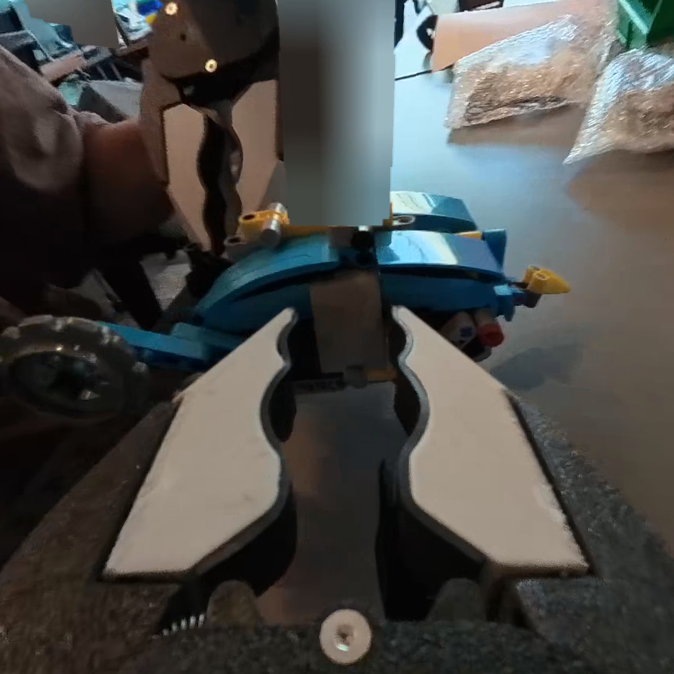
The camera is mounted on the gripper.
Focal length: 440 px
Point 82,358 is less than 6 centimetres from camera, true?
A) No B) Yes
A
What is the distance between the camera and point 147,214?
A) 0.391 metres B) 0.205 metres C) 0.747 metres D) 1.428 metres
A
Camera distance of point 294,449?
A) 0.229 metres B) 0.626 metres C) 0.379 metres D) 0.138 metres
A
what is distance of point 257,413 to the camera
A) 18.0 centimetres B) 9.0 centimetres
B
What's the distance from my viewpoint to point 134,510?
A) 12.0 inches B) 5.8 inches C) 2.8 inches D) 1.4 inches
C
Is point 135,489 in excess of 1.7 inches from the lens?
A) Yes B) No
A
